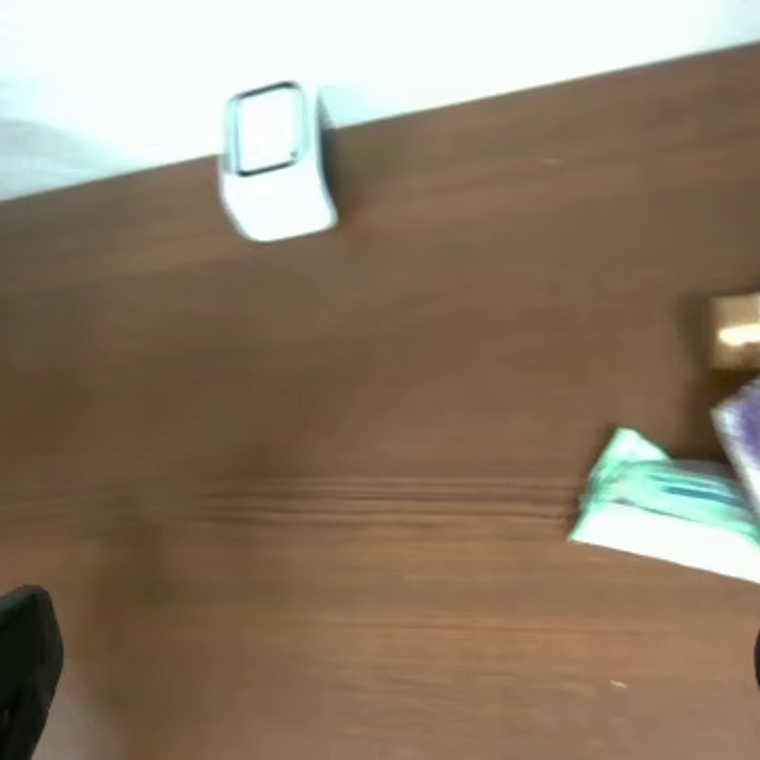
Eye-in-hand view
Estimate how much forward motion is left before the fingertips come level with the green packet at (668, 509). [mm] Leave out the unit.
259

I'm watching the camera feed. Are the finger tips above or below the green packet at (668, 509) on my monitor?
below

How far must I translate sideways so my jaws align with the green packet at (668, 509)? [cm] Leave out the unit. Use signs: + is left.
-15.6

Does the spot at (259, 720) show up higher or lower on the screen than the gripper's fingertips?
lower

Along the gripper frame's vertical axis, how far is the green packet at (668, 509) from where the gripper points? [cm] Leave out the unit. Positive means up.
-16.3

